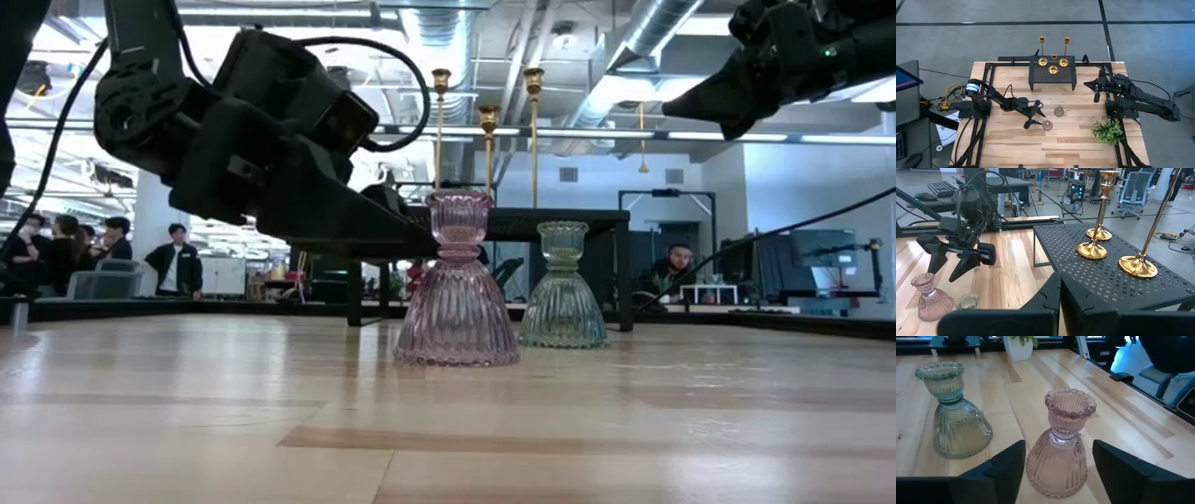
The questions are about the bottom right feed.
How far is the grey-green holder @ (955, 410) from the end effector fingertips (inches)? 4.9 inches.
